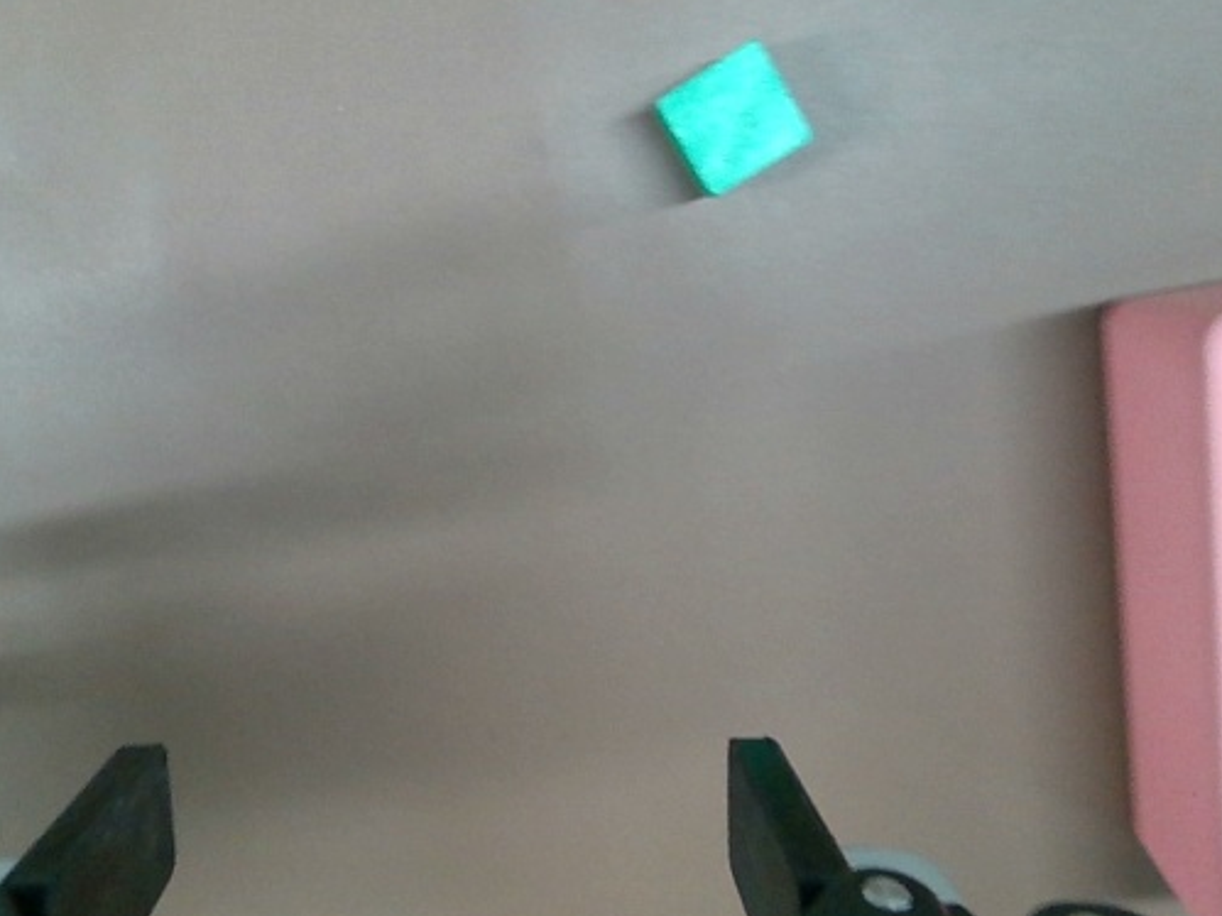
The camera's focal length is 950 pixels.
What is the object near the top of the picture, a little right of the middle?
It is a bright green cube.
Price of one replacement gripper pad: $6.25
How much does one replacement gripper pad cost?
One replacement gripper pad costs $6.25.
Does the green cube @ column 733, row 116 measure wider than 4 in across? Yes or no?
no
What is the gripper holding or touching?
The gripper isn't holding or touching anything; its fingers are open and empty.
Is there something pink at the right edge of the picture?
Yes, part of a pink object is visible at the right edge.
